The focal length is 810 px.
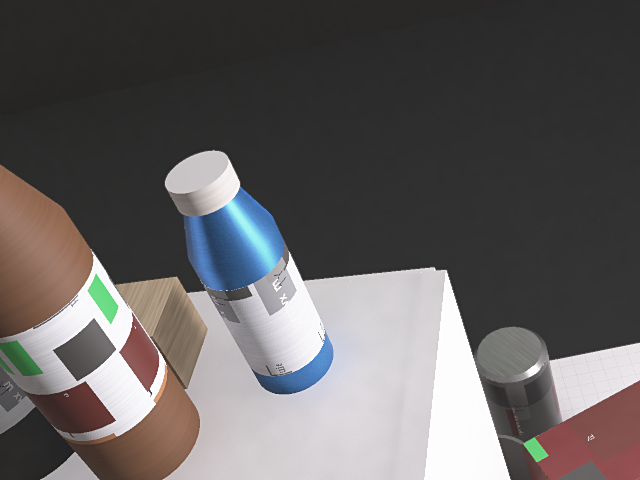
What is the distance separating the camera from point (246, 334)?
1.269ft

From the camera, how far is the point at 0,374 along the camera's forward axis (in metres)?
0.389

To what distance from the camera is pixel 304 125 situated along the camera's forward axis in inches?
111.45

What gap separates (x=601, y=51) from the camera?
8.466 ft

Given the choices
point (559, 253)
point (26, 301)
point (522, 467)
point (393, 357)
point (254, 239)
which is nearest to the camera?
point (26, 301)

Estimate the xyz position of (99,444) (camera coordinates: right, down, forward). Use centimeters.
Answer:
(-10.2, 9.5, 37.4)

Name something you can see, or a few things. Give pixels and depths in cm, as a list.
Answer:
- can (517,382): 71.0 cm

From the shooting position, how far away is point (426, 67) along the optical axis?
286.3cm

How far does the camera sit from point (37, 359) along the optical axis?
338mm

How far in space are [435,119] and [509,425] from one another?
193.0 cm

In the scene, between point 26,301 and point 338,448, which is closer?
point 26,301

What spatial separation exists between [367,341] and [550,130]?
2.070m

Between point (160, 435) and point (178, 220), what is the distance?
228.2 centimetres

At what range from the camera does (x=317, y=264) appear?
7.330 ft

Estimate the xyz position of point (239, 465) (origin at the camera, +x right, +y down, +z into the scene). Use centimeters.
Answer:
(-3.9, 10.9, 38.9)

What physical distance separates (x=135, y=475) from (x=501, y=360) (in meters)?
0.422

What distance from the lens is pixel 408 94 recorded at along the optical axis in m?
2.763

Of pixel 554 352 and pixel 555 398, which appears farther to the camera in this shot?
pixel 554 352
